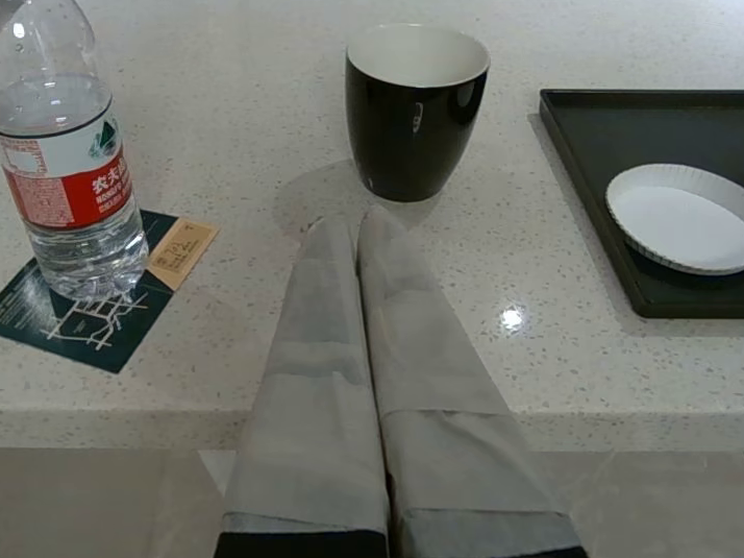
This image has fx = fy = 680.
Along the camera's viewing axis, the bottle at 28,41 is 30.3 centimeters out.
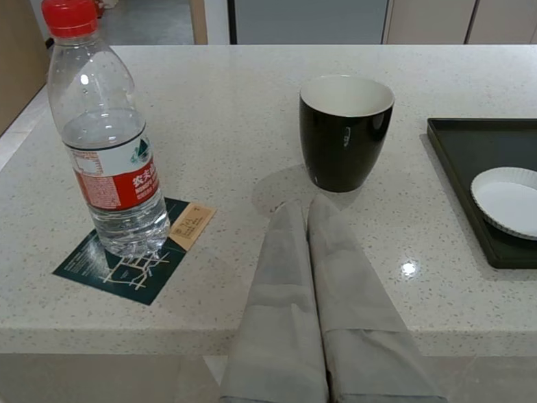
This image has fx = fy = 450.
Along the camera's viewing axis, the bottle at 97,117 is 31.1 centimeters out.
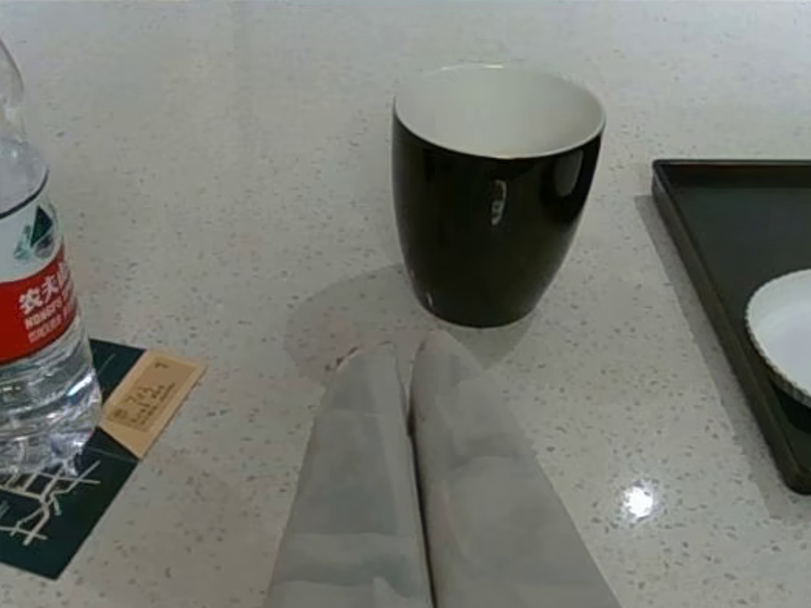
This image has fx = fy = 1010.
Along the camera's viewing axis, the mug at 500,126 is 48.2 centimeters out.
